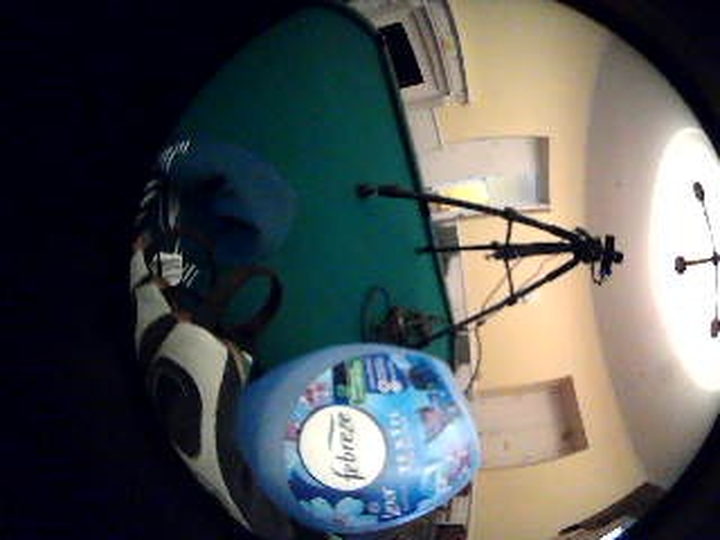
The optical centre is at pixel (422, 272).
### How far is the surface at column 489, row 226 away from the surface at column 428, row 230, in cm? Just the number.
232.6

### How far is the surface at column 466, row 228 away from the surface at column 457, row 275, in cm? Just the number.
85.2

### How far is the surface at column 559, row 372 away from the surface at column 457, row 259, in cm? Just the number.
333.8

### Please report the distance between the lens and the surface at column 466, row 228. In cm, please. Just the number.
311.9

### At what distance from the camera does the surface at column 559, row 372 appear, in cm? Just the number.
283.3

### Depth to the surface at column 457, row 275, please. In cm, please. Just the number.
323.5

